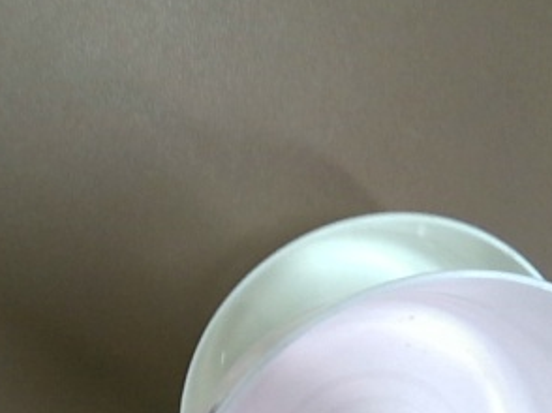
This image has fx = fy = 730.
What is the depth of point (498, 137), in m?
0.241
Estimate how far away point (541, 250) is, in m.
0.250
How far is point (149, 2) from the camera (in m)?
0.222
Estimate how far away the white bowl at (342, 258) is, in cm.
24.1
